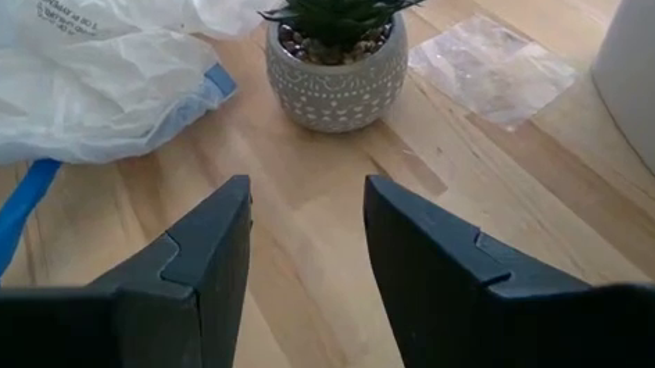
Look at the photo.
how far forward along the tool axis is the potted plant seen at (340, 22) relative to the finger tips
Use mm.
165mm.

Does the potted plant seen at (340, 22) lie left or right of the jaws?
Right.

